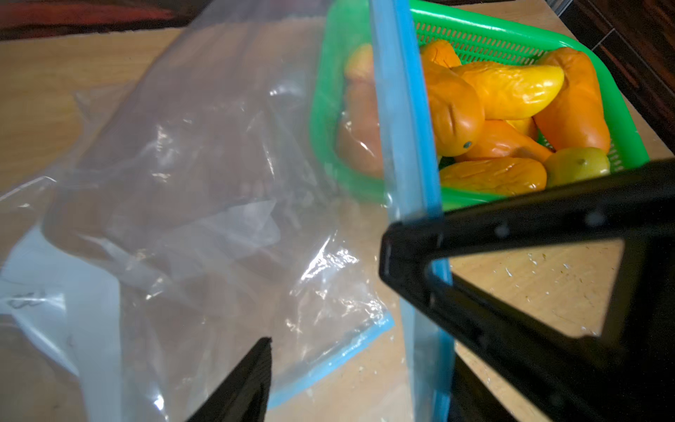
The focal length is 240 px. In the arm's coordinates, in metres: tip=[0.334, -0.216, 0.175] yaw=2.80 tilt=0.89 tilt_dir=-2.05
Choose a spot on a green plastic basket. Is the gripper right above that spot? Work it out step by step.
Green plastic basket: at (475, 33)
Going straight down, the gripper lands at: (321, 333)
Gap right in the picture ≈ 0.190 m
Gap up in the picture ≈ 0.343 m
Picture right, in the arm's axes = (cos(yaw), sin(yaw)) = (cos(2.80), sin(2.80)) = (-0.942, 0.335)
Picture up, in the arm's axes = (-sin(yaw), cos(yaw)) = (-0.335, -0.942)
Move = gap right × picture right + gap up × picture up = 0.190 × (-0.942, 0.335) + 0.343 × (-0.335, -0.942) = (-0.294, -0.259) m
Target = tip + move = (0.334, -0.216) + (-0.294, -0.259) = (0.040, -0.475) m
Distance to move = √((-0.294)² + (-0.259)²) = 0.392 m
Lined up (within 0.02 m)? 0.392 ≥ 0.02, so no
